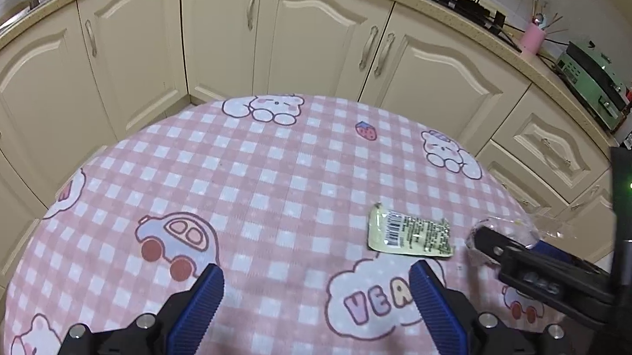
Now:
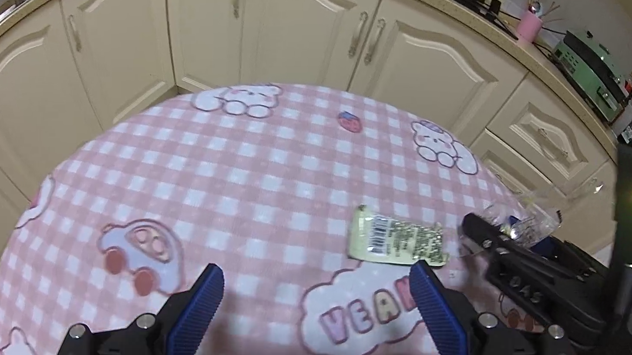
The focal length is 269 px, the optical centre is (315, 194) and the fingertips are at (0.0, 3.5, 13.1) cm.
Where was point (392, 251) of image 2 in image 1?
[406, 244]
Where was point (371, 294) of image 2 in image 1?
[388, 281]
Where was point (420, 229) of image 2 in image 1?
[429, 223]
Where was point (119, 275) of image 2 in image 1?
[155, 262]
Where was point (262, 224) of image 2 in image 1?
[291, 218]
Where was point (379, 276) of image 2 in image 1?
[395, 266]
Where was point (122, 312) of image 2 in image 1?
[157, 297]
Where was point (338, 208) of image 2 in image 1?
[358, 206]
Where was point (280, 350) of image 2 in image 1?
[308, 330]
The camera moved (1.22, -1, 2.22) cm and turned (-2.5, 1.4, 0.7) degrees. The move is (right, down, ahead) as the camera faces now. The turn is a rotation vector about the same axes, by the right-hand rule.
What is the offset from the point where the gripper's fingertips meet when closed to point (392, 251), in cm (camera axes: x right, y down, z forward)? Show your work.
Match in image 1: (406, 244)
Lens distortion: small
Without the rotation = (406, 244) rotated by (2.5, -1.4, -0.7) degrees = (399, 231)
Disparity in y = 231 − 251 = -20 px
Pixels from centre = 231 − 194 = 37 px
Depth = (focal length × move down − pixels from centre × move ahead) / disparity = (269 × (-1) − 37 × 2.22) / (-20) = (-269 − 82.14) / (-20) = -351.14 / (-20) = 17.6 cm
Right of the camera ≈ 5.3 cm
Down from the camera ≈ 3.9 cm
From the fingertips = (right, down, depth) − fingertips = (5.3, 3.9, 17.6) − (0.0, 3.5, 13.1) = (5.3, 0.4, 4.5) cm
Between the fingers? no
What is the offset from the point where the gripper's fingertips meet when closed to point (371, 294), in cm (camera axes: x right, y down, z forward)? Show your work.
Match in image 1: (388, 281)
Lens distortion: small
Without the rotation = (388, 281) rotated by (2.5, -1.4, -0.7) degrees = (381, 267)
Disparity in y = 267 − 294 = -27 px
Pixels from centre = 267 − 194 = 73 px
Depth = (focal length × move down − pixels from centre × move ahead) / disparity = (269 × (-1) − 73 × 2.22) / (-27) = (-269 − 162.06) / (-27) = -431.06 / (-27) = 16.0 cm
Right of the camera ≈ 3.6 cm
Down from the camera ≈ 6.4 cm
From the fingertips = (right, down, depth) − fingertips = (3.6, 6.4, 16.0) − (0.0, 3.5, 13.1) = (3.6, 2.9, 2.9) cm
Between the fingers? no
